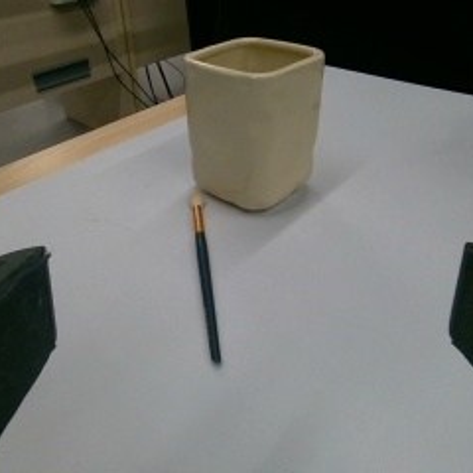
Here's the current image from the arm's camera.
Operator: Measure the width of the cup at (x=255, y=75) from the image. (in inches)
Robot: around 3.8 inches
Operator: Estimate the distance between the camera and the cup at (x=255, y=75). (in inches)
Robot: around 10.4 inches
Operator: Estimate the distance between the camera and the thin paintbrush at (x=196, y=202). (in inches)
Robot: around 13.5 inches
